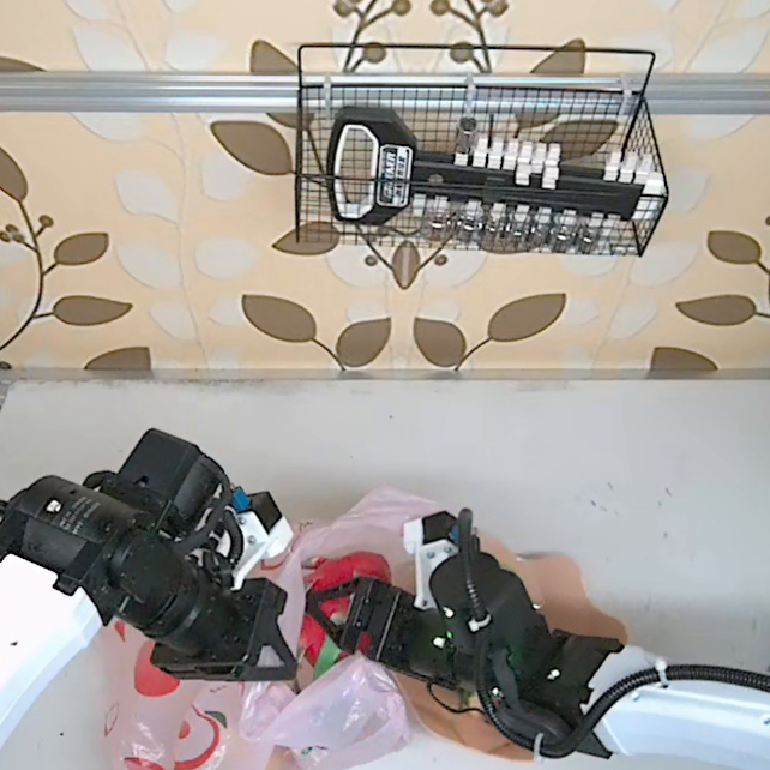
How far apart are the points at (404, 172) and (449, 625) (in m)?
0.446
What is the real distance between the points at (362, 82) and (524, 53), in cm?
17.0
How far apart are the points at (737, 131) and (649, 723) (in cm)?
71.1
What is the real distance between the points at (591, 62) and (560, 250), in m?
0.202
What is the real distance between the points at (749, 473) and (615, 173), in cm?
48.5
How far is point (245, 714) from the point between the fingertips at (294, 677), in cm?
5.0
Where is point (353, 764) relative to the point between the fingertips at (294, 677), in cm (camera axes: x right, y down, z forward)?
4.7, 9.3, 6.9
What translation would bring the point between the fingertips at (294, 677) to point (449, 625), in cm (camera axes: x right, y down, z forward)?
11.9, -4.8, -3.9
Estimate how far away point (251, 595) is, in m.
0.635
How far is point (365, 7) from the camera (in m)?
0.882
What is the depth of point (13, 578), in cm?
48.8
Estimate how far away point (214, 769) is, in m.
0.748
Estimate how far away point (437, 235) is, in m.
0.910
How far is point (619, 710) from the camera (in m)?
0.594
